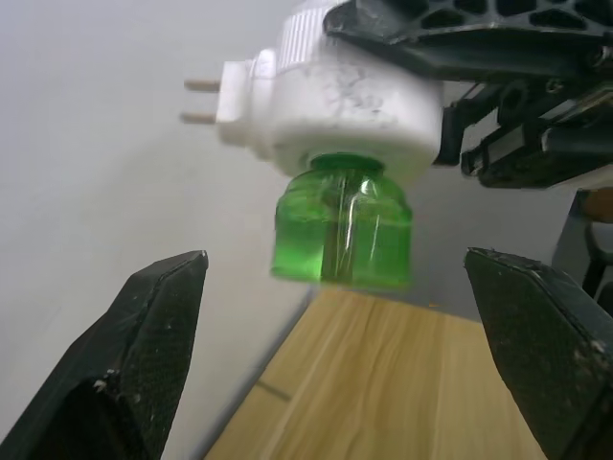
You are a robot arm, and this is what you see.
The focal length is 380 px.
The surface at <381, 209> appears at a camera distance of 98 millimeters.
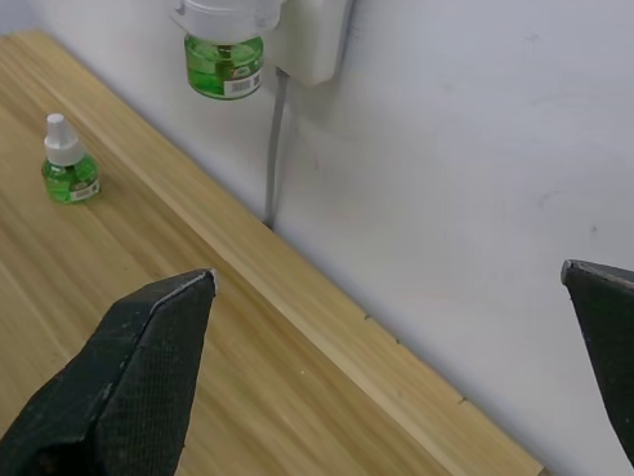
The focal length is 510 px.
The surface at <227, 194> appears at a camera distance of 490 millimeters.
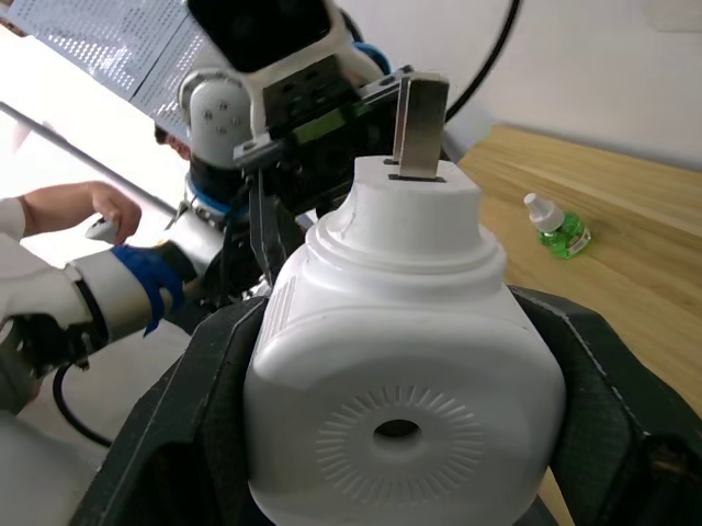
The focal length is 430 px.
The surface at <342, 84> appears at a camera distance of 162 millimeters.
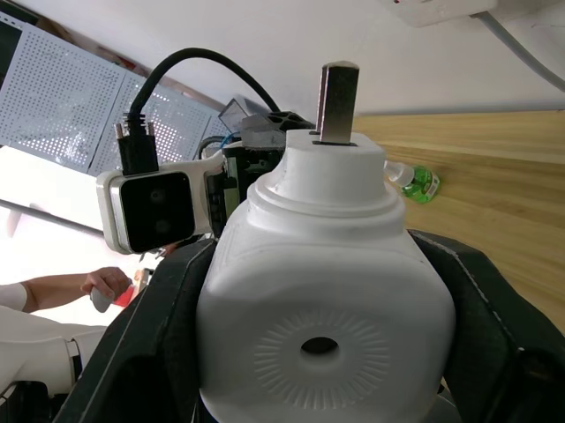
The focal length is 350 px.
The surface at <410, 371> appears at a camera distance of 75 millimeters.
